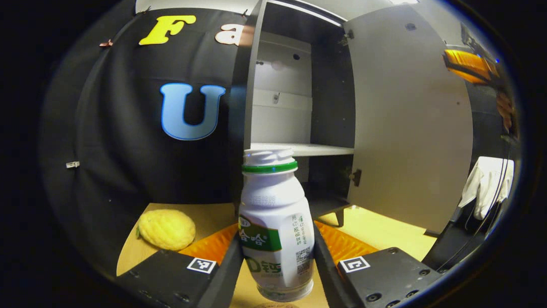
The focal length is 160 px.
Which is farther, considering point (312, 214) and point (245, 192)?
point (312, 214)

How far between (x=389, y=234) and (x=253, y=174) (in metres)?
0.634

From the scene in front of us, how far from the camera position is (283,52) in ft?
2.044

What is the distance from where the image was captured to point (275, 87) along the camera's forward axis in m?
0.631

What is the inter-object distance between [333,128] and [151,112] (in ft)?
2.620

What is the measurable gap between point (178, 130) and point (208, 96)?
22.6 centimetres

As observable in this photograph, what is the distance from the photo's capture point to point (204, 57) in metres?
0.633

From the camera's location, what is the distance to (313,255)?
104 mm

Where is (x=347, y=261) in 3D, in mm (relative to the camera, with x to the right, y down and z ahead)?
(43, 74, 68)

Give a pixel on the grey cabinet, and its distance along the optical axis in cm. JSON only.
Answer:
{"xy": [288, 100], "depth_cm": 65.5}

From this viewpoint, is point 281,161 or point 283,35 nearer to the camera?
point 281,161

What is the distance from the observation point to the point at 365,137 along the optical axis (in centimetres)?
44.3

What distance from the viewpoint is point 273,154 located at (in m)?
0.102

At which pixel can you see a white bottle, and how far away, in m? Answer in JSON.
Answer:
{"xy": [276, 226], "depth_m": 0.091}

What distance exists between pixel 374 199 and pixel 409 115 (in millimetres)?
293

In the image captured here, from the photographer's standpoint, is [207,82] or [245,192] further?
[207,82]

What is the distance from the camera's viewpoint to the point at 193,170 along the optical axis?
0.688 meters

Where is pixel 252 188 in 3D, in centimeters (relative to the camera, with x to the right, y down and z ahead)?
(-1.4, 2.6, 10.3)

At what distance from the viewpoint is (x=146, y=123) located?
0.555m
